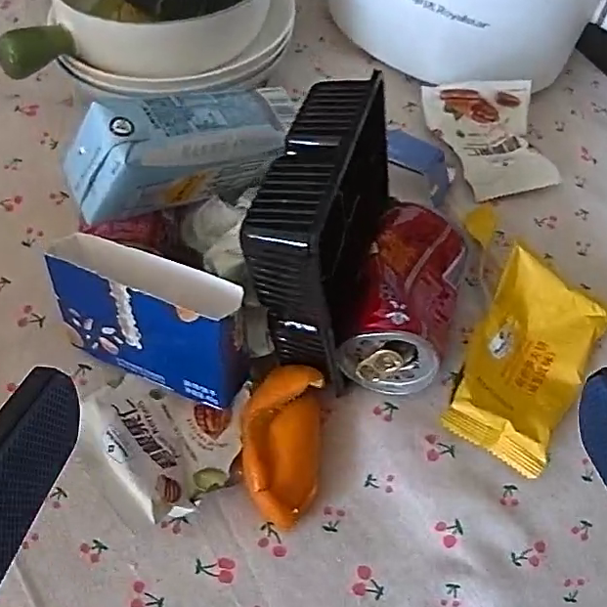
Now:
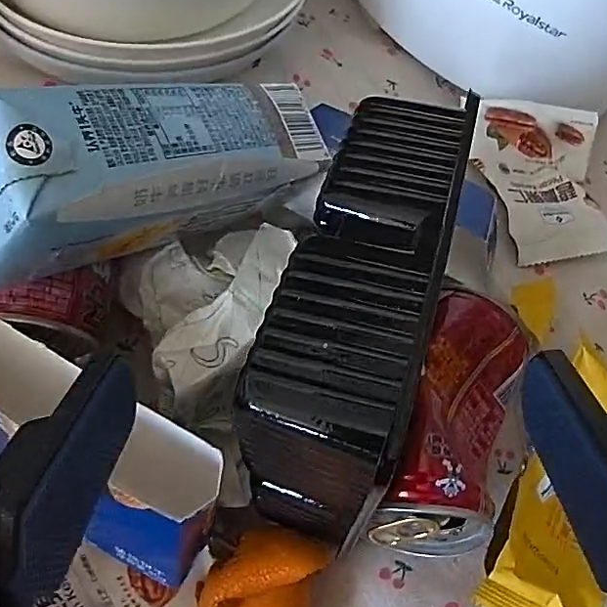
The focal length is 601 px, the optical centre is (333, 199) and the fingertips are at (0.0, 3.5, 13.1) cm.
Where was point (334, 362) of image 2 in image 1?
[285, 212]
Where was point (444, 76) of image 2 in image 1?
[408, 73]
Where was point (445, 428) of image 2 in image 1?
[401, 293]
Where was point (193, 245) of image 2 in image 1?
[226, 196]
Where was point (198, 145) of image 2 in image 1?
[218, 124]
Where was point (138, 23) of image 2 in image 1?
[175, 63]
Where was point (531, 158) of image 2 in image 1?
[483, 124]
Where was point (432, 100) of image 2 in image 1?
[389, 85]
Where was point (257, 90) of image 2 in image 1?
[254, 92]
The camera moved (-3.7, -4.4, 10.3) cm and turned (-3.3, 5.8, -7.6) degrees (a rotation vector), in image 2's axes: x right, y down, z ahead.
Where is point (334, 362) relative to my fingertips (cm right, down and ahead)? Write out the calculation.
Same point in image 1: (285, 212)
Lens distortion: small
Corrected for the turn = (285, 212) rotated by (3.3, -5.8, 7.6) degrees = (224, 167)
Shift in y = 167 - 362 = -195 px
Pixels from centre = 167 - 199 = -32 px
Depth = (focal length * move down - pixels from centre * move ahead) / shift = (601 * (-4.4) - (-32) * 10.3) / (-195) = (-2644.4 - (-329.6)) / (-195) = -2314.8 / (-195) = 11.9 cm
Right of the camera = (x - centre x) * depth / focal length = (334 - 333) * 11.9 / 601 = 0.0 cm
Down from the camera = (y - centre y) * depth / focal length = (362 - 199) * 11.9 / 601 = 3.2 cm
From the fingertips = (right, down, depth) - fingertips = (0.0, 3.2, 11.9) - (0.0, 3.5, 13.1) = (0.0, -0.3, -1.2) cm
Between the fingers? yes
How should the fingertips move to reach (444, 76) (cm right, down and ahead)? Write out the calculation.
Same point in image 1: (408, 73)
Lens distortion: small
Corrected for the turn = (408, 73) rotated by (3.3, -5.8, 7.6) degrees = (366, 45)
Shift in x = 366 - 444 = -78 px
Pixels from centre = 366 - 333 = 33 px
Depth = (focal length * move right - pixels from centre * move ahead) / shift = (601 * (-3.7) - 33 * 10.3) / (-78) = (-2223.7 - 339.9) / (-78) = -2563.6 / (-78) = 32.9 cm
Right of the camera ~ 6.2 cm
Down from the camera ~ -6.9 cm
From the fingertips = (right, down, depth) - fingertips = (6.2, -6.9, 32.9) - (0.0, 3.5, 13.1) = (6.2, -10.4, 19.8) cm
Between the fingers? no
